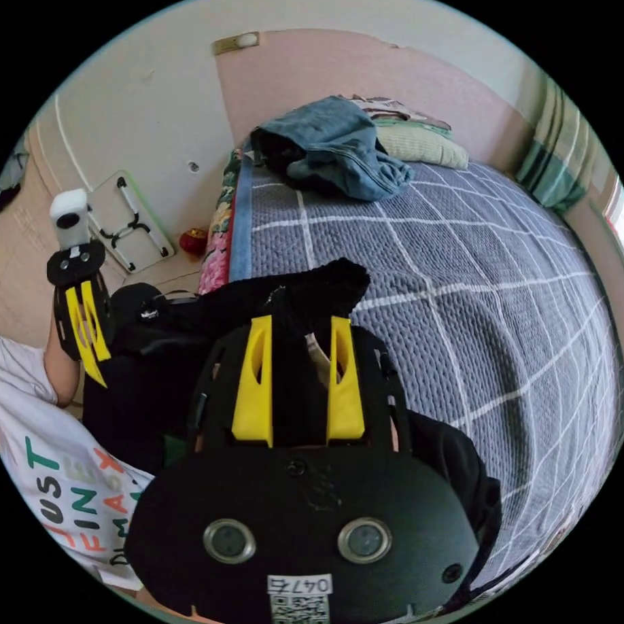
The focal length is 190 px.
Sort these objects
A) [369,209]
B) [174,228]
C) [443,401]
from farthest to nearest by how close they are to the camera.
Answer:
[174,228] > [369,209] > [443,401]

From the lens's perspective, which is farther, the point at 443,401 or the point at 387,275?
the point at 387,275

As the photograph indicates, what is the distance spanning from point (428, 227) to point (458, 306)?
0.20m

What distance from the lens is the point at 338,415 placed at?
6.4 centimetres

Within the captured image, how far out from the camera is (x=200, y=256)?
103.2 cm

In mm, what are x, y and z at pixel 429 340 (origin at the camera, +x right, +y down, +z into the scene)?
(162, 38, 232)

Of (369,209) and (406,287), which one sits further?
(369,209)

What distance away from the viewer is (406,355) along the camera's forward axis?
0.733 ft

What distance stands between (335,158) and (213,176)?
875 millimetres

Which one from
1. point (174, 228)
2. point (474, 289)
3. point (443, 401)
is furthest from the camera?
point (174, 228)

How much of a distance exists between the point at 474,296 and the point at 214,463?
0.38 meters

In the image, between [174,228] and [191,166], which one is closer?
[191,166]

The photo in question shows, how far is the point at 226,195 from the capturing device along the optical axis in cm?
42.0

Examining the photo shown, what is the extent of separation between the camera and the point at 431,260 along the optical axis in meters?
0.30

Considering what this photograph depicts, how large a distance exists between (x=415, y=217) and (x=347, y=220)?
0.534 ft

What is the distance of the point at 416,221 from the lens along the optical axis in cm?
34.5

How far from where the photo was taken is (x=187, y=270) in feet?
3.30

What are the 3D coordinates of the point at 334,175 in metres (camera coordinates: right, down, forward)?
(0.043, -0.255, 0.303)

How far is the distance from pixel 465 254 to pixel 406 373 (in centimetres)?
29.1

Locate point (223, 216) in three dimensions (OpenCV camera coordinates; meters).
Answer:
(-0.197, -0.216, 0.373)

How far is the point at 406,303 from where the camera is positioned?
0.26 meters

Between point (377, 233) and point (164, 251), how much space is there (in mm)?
1349

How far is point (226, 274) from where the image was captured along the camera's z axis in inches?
11.46
